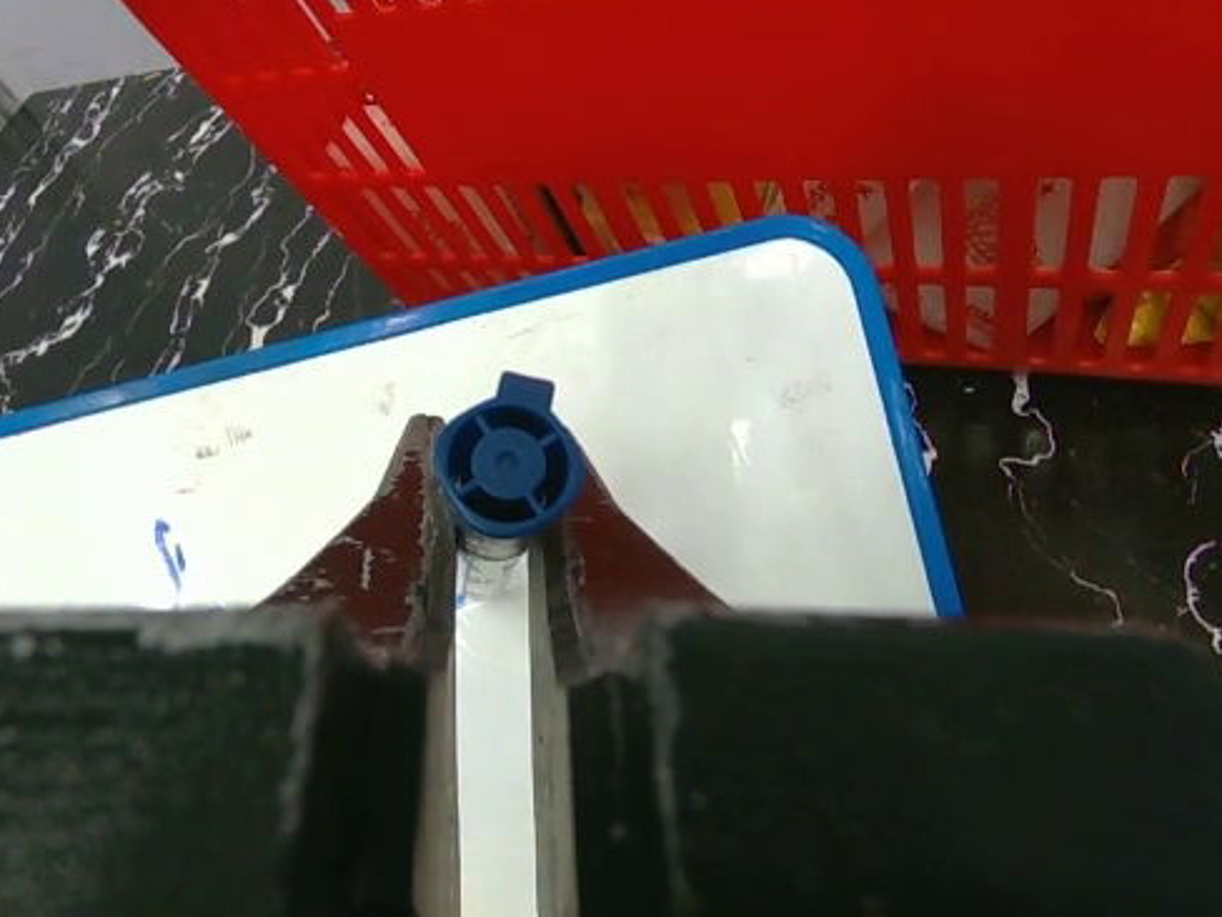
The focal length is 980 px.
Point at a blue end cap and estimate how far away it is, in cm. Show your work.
Location: (514, 472)
Edges: (482, 405), (539, 533)
Size in pixels = sqrt((539 - 482)^2 + (533 - 405)^2) = 140 px
Actual size: about 1.4 cm
Depth = focal length * actual size / size in pixels = 980 * 1.4 / 140 = 9.8 cm
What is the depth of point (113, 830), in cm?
3.4
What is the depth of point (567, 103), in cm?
29.4
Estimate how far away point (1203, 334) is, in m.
0.299
